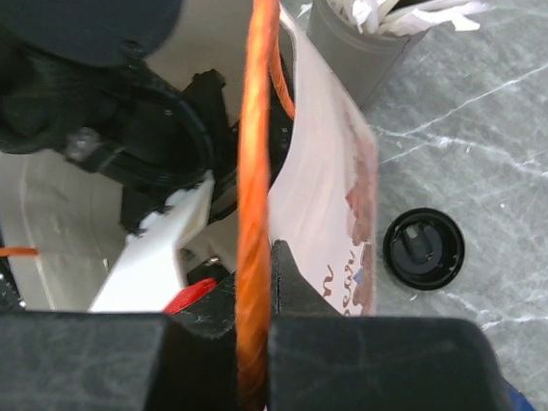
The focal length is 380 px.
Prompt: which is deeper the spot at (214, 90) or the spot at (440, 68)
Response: The spot at (440, 68)

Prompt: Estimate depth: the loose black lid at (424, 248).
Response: Around 419mm

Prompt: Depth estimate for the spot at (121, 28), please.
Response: Around 99mm

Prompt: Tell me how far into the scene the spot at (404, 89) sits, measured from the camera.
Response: Around 451mm

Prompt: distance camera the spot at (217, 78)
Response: Around 211mm

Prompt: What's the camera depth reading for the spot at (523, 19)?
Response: Around 469mm

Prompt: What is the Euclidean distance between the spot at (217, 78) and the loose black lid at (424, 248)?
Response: Around 313mm

